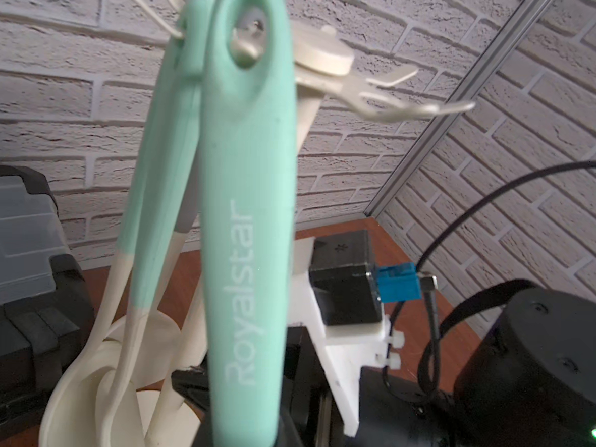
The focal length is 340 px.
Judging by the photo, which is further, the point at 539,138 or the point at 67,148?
the point at 539,138

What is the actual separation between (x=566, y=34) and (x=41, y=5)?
0.786 metres

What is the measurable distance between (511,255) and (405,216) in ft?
0.739

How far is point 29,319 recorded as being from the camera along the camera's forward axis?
0.216 metres

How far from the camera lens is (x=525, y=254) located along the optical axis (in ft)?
2.435

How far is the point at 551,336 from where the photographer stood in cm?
16.3

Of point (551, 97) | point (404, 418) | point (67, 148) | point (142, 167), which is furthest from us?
point (551, 97)

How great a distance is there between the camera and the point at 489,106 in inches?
29.44

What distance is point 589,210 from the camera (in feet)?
2.205

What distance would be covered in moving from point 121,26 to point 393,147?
61.4 centimetres

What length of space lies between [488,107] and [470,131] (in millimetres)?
51

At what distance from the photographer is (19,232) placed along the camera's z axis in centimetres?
24.9

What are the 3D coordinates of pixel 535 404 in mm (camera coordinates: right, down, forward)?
(97, 71, 158)

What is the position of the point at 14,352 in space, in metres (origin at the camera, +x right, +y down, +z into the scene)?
(-0.199, 0.085, 0.209)

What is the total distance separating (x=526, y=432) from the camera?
0.539ft

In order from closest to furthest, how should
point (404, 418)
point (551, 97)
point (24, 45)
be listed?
point (404, 418) → point (24, 45) → point (551, 97)

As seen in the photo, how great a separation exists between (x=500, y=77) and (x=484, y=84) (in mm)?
27

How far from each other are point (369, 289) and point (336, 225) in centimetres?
65.3

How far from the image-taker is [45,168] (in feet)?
1.136

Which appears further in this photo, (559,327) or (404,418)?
(404,418)

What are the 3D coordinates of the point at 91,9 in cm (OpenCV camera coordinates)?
(-18.4, -17.9, 27.8)

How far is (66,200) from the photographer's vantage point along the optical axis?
0.388 m

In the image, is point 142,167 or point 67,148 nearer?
point 142,167
